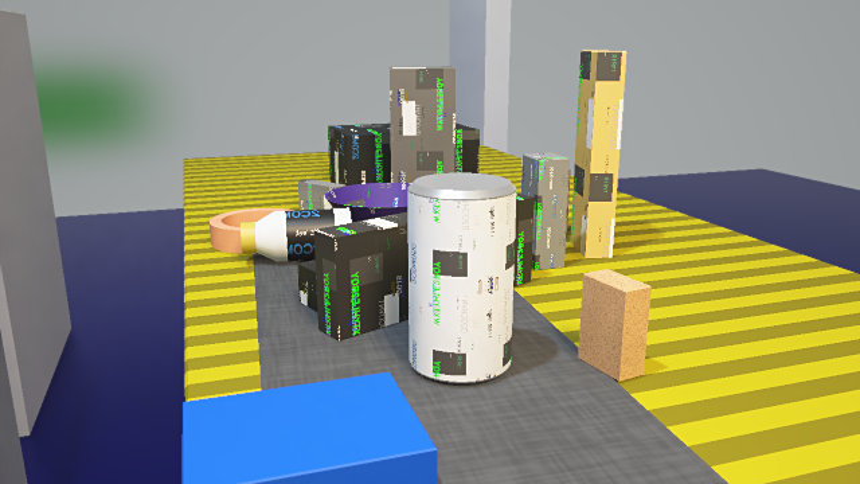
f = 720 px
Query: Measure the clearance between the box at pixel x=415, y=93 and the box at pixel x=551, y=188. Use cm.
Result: 22 cm.
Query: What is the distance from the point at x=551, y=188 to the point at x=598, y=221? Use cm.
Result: 7 cm.
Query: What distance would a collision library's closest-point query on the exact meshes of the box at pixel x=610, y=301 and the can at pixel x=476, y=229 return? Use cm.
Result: 5 cm.
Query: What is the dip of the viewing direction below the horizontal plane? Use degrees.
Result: 16°.
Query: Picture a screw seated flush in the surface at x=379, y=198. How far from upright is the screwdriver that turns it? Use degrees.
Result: 55°.
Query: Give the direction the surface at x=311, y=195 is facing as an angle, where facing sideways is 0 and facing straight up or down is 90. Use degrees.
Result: 0°.
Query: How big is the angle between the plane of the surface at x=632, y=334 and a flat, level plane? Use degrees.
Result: 90°.
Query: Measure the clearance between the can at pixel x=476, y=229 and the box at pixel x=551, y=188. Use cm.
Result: 18 cm.
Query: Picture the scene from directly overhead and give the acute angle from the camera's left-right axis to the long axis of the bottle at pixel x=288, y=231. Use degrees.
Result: 12°.
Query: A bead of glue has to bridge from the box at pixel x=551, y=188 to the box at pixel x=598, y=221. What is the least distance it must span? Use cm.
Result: 3 cm.
